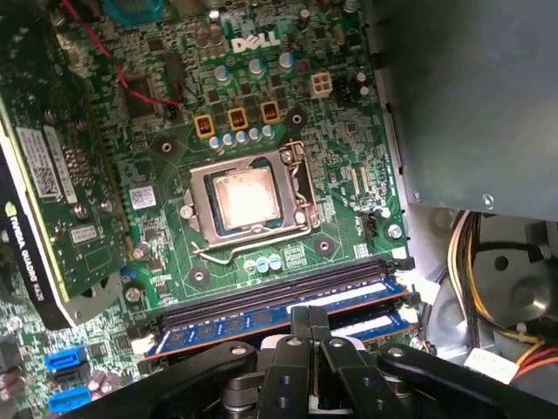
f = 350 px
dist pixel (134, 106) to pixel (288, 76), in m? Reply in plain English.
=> About 0.086 meters apart.
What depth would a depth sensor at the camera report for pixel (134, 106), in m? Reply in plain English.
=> Looks like 0.187 meters.
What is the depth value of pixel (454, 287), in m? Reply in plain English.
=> That's 0.218 meters.
